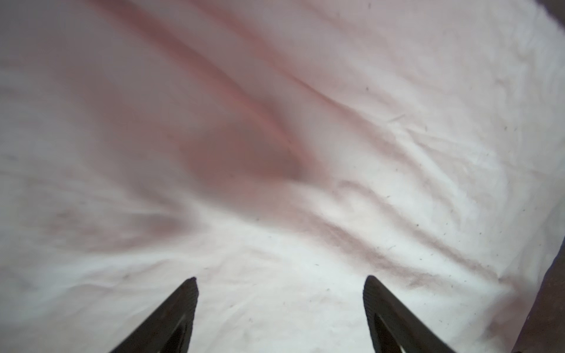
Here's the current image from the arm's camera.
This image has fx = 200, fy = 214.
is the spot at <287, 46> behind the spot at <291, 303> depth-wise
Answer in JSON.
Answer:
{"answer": false}
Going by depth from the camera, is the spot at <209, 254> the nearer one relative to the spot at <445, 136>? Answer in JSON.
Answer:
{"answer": true}
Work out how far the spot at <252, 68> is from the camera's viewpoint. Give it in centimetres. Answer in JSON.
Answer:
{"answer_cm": 12.0}
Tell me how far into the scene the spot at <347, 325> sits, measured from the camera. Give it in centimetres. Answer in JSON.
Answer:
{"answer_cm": 18.5}
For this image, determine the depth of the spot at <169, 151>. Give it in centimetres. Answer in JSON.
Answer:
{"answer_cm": 11.7}
